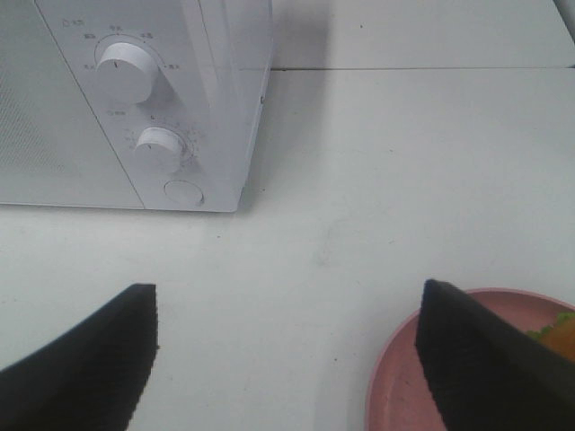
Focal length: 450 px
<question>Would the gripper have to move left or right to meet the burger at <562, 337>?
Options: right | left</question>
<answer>right</answer>
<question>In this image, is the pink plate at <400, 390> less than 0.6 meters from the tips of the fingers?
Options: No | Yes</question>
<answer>Yes</answer>
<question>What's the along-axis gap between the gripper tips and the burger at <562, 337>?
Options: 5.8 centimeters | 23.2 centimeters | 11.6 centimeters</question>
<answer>11.6 centimeters</answer>
